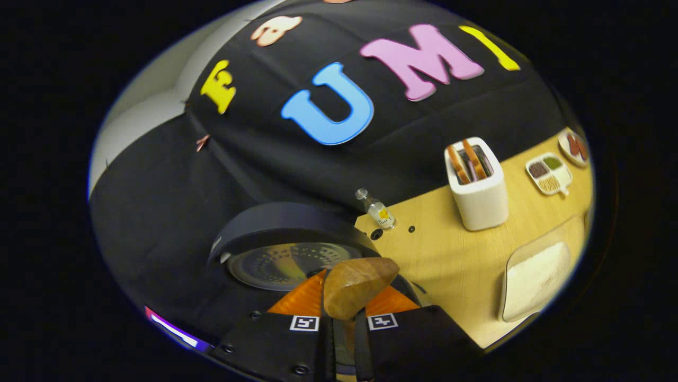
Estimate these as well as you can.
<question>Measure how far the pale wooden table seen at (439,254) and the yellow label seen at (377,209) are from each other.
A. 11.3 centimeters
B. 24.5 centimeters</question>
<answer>B. 24.5 centimeters</answer>
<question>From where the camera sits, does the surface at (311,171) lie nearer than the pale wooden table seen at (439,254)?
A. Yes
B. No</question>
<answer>B. No</answer>
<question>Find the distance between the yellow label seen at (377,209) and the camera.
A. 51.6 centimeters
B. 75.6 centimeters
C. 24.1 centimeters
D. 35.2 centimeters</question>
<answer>A. 51.6 centimeters</answer>
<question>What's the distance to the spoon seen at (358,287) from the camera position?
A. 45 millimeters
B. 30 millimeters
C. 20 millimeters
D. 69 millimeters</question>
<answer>D. 69 millimeters</answer>
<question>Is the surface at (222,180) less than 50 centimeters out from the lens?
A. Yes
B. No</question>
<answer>B. No</answer>
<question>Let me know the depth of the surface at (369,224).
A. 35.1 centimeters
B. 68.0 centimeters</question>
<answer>B. 68.0 centimeters</answer>
